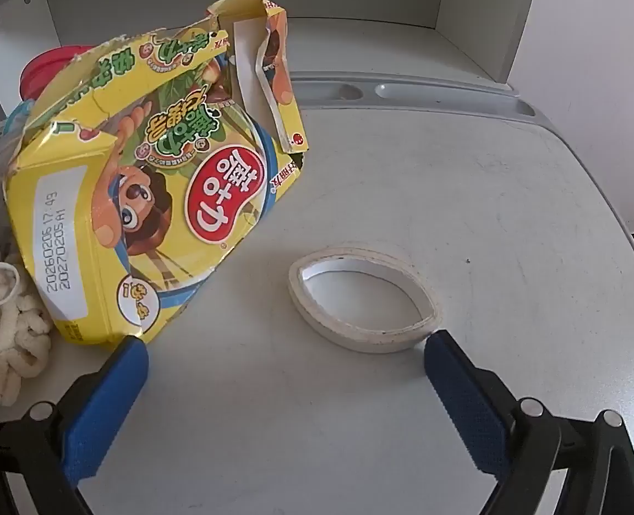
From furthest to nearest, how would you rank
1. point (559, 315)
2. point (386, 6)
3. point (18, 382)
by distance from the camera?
point (386, 6), point (559, 315), point (18, 382)

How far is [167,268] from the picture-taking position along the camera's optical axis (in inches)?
4.55

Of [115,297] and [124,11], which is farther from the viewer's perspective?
[124,11]

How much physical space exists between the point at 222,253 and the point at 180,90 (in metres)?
0.07

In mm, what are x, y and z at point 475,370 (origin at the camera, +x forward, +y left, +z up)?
(86, -46, -32)

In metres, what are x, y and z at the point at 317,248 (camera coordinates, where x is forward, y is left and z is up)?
(0.140, 0.000, 0.004)

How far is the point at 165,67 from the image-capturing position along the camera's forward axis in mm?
105

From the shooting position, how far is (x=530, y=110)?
239 mm

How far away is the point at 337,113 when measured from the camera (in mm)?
199

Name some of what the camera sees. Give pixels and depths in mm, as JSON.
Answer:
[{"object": "tape roll", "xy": [362, 299], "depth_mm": 129}, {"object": "torn snack box", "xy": [153, 193], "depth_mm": 116}]

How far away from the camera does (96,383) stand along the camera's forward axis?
2.83 inches

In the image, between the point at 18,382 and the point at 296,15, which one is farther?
the point at 296,15

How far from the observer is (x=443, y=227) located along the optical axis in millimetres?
152

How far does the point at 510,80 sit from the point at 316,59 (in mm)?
193

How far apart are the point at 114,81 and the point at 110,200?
44 millimetres

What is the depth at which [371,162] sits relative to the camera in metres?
0.17

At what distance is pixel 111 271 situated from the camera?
10.3cm

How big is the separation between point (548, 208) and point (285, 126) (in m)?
0.16
